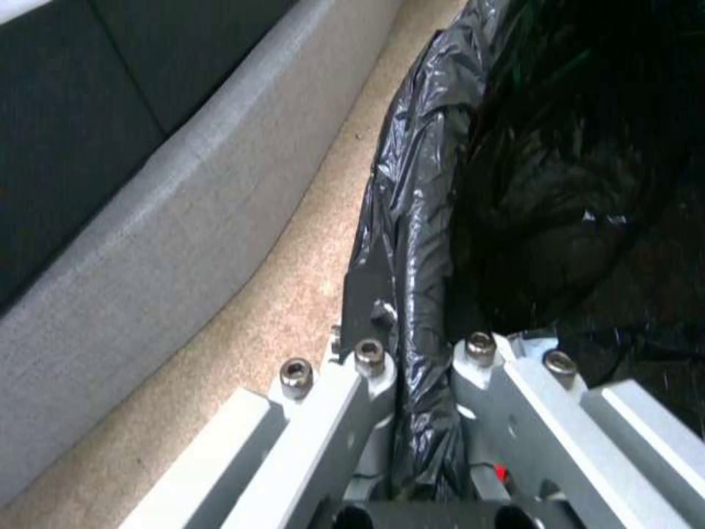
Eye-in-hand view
With the point at (40, 40) set to zero depth, the point at (309, 35) sits at 20.5 centimetres.
With the point at (345, 178) set to zero depth, the point at (404, 56) sits at 12.4 centimetres.
With the point at (197, 192) set to zero depth, the point at (199, 362) sits at 9.1 centimetres.
From where the picture was taken, the point at (372, 107) is about 63.7 centimetres away.
